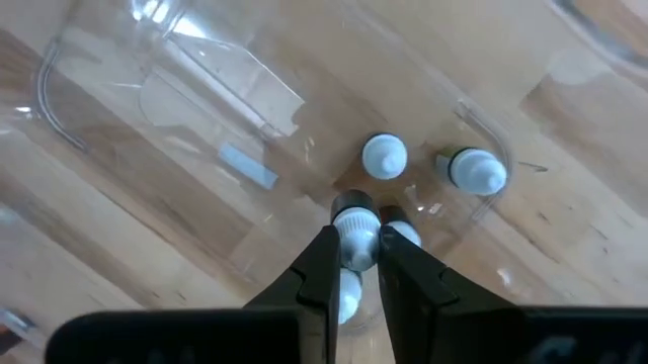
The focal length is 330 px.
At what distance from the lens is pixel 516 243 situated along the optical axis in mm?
174

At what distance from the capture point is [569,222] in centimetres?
17.0

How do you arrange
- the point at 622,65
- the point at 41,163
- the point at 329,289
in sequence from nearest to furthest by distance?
the point at 329,289 < the point at 622,65 < the point at 41,163

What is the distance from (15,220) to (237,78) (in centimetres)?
15.9

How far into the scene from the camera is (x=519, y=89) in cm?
15.8

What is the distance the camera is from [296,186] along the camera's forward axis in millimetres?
175

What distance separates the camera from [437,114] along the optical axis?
16.3 cm

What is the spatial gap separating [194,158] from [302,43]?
0.269ft

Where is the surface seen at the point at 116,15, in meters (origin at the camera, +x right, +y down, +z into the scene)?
(-0.107, -0.084, 0.163)

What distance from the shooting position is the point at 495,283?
0.179 m

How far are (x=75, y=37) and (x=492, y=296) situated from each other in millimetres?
215

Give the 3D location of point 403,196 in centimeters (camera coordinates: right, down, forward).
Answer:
(3.9, 0.8, 17.3)

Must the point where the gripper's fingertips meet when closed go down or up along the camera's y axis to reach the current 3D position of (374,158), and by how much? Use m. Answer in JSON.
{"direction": "up", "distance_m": 0.028}

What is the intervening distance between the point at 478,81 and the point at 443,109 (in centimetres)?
2.1

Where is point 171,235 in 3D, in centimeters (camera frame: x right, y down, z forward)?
(-9.0, 3.0, 18.6)

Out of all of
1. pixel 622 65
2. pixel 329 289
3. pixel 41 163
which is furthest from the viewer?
pixel 41 163

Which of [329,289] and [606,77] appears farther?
[606,77]

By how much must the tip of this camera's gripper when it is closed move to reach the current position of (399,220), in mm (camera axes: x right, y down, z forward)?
(22, 0, 44)

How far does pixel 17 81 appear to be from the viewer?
173 millimetres

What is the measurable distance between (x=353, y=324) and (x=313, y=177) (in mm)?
90

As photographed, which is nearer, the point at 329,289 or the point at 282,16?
the point at 329,289

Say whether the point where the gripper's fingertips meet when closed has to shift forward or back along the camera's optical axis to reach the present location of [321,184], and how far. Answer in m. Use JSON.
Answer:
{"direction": "forward", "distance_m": 0.065}

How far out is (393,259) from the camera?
0.082 m

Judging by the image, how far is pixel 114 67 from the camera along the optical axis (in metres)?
0.168

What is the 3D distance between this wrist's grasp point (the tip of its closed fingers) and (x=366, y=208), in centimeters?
1.6

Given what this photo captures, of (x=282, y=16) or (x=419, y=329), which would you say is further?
(x=282, y=16)

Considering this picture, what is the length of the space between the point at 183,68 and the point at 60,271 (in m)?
0.145
